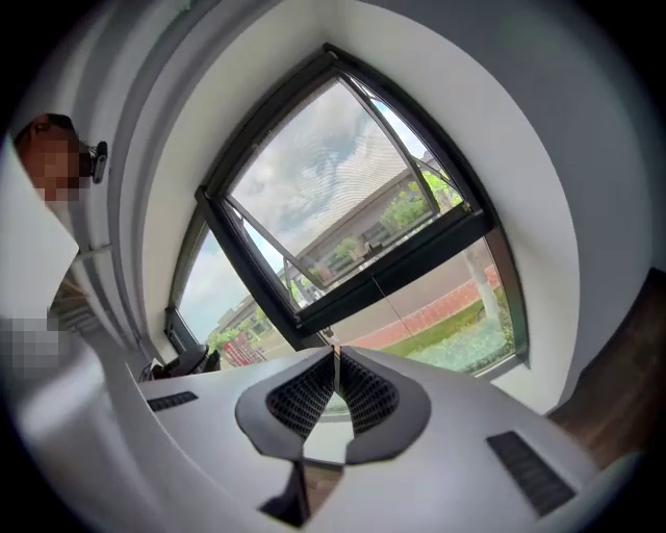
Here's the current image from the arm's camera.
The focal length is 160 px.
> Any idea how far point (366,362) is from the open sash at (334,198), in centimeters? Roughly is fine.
Roughly 62 cm
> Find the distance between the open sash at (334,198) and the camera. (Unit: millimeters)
Roughly 600 mm
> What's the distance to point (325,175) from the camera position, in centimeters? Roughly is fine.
Roughly 58 cm
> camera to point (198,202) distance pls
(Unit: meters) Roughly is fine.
Roughly 0.68 m
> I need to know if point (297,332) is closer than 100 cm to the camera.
Yes
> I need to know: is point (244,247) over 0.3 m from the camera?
Yes
